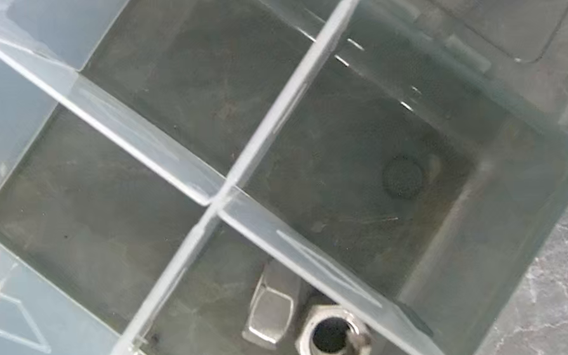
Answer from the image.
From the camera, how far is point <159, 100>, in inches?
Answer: 6.3in
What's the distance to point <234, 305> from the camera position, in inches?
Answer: 6.4in
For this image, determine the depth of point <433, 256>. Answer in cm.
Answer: 16.4cm
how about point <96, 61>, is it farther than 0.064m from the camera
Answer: yes
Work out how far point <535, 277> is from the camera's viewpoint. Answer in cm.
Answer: 16.8cm
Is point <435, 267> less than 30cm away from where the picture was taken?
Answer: yes
